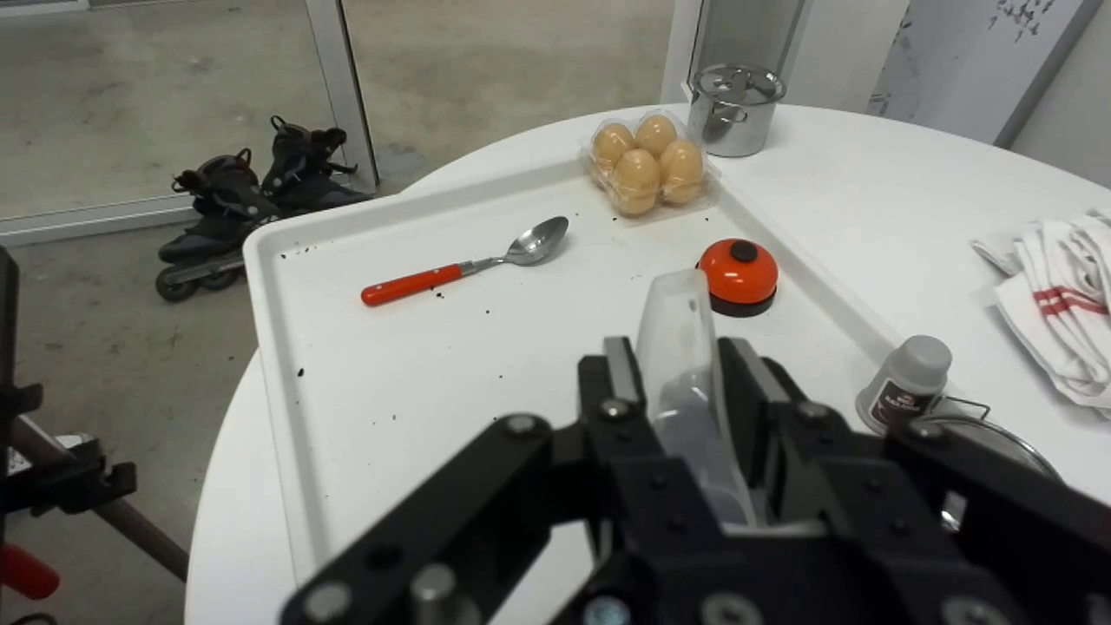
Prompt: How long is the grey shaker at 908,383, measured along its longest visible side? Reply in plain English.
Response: I'd put the grey shaker at 908,383 at 7.4 cm.

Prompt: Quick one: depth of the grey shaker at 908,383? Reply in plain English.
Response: Somewhere near 41.1 cm.

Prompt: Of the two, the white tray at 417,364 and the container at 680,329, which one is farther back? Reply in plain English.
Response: That would be the white tray.

